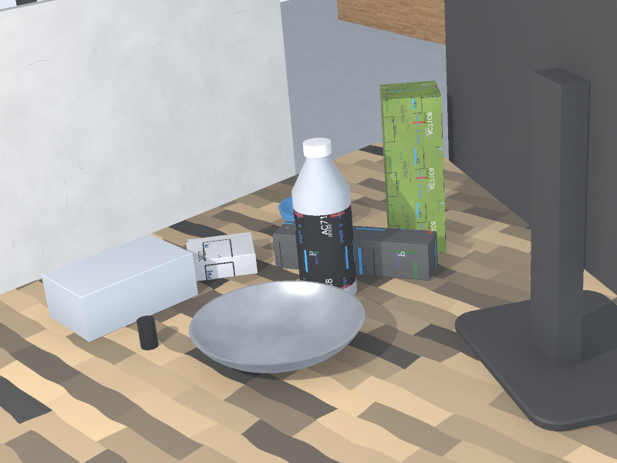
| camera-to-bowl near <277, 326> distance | 105 cm |
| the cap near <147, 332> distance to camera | 103 cm |
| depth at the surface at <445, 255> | 119 cm |
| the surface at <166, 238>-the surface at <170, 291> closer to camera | the surface at <170, 291> |
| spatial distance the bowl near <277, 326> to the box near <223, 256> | 16 cm |
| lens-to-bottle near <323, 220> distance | 106 cm |
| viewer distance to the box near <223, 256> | 118 cm |
